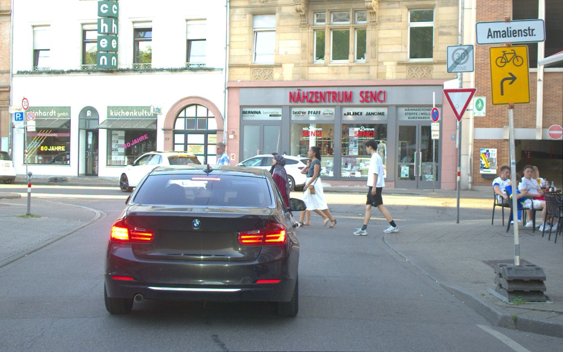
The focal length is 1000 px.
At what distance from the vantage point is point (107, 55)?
49.2 meters

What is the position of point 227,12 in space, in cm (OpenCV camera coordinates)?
(-239, -728, 4605)

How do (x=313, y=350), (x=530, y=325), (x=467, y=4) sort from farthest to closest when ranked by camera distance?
1. (x=467, y=4)
2. (x=530, y=325)
3. (x=313, y=350)

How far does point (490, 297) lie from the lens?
10956mm

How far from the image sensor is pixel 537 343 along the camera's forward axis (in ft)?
28.8

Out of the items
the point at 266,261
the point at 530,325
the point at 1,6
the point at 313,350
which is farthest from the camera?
the point at 1,6

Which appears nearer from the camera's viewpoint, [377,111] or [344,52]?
[377,111]

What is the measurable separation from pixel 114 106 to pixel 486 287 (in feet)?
124

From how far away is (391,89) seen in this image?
1697 inches

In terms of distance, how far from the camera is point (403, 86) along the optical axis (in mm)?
42923

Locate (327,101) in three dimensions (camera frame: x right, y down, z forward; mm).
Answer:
(2105, -3080, 44175)

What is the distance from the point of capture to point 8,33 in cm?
5051

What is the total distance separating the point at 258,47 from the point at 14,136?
13763 millimetres

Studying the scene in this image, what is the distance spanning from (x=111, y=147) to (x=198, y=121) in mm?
4723

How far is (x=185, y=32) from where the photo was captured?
46808 mm

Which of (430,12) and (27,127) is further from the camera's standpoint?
(27,127)

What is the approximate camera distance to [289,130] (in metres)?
44.9

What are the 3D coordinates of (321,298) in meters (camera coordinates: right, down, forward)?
(0.46, 1.37, 11.00)

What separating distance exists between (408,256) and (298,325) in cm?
720

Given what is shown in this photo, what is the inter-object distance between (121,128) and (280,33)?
9.14m

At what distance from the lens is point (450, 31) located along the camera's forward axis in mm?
42186

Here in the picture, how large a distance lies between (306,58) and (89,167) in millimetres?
12270

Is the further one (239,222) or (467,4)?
(467,4)
